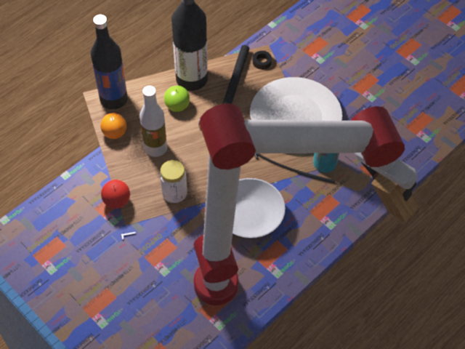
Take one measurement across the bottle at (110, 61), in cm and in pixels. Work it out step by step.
True size ≈ 7.5 cm
Opposite edges: (92, 65), (121, 59)
Size in pixels = √((121 − 92)² + (65 − 59)²) = 30 px
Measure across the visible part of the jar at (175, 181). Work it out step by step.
True size ≈ 6.1 cm
Opposite edges: (160, 183), (186, 180)
Size in pixels = √((186 − 160)² + (183 − 180)²) = 26 px
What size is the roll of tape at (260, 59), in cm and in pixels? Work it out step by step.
True size ≈ 5.2 cm
Opposite edges: (252, 59), (271, 59)
Size in pixels = 271 − 252 = 19 px
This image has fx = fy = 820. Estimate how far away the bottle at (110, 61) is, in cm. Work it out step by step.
Depth = focal length × true size ÷ size in pixels = 820 × 7.5 ÷ 30 = 205.0 cm
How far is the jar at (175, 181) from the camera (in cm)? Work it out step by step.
Depth = focal length × true size ÷ size in pixels = 820 × 6.1 ÷ 26 = 192.4 cm
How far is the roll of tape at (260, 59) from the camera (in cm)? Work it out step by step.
Depth = focal length × true size ÷ size in pixels = 820 × 5.2 ÷ 19 = 224.4 cm
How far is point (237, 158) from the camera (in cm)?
141.5
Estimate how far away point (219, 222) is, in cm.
160.7
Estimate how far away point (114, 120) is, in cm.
209.2
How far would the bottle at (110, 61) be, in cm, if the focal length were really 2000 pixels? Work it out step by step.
Depth = focal length × true size ÷ size in pixels = 2000 × 7.5 ÷ 30 = 500.0 cm
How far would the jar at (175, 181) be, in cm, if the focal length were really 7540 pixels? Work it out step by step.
Depth = focal length × true size ÷ size in pixels = 7540 × 6.1 ÷ 26 = 1769.0 cm
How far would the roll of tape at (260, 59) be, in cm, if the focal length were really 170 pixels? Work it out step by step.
Depth = focal length × true size ÷ size in pixels = 170 × 5.2 ÷ 19 = 46.5 cm
